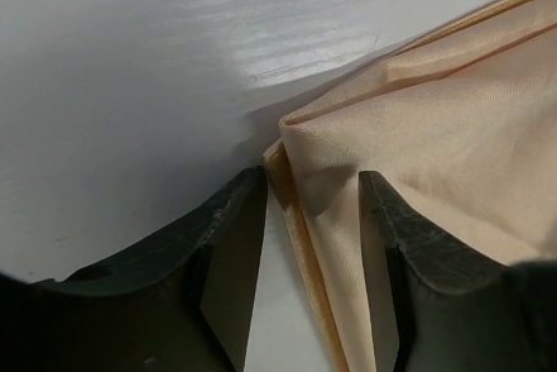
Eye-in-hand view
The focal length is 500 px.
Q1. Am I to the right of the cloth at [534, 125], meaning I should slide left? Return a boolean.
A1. false

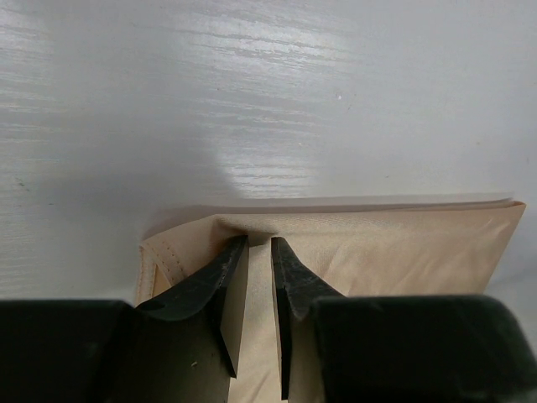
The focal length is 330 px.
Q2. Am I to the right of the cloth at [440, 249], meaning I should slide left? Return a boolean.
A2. false

